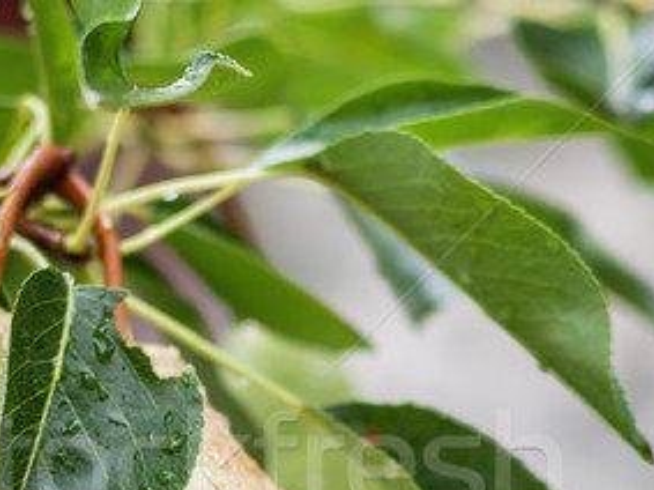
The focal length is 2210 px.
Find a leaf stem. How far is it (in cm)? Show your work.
Pixel: (186, 186)
Edge pixels: (107, 204), (273, 172)
Span in pixels = √((273 − 107)² + (204 − 172)²) = 169 px
Real span ≈ 3.4 cm
Distance = focal length × real span ÷ span in pixels = 2210 × 3.4 ÷ 169 = 44.5 cm
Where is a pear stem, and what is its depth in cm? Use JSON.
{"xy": [10, 216], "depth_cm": 40.2}
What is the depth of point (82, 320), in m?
0.374
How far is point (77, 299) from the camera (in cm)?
37.6
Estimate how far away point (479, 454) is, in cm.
43.5
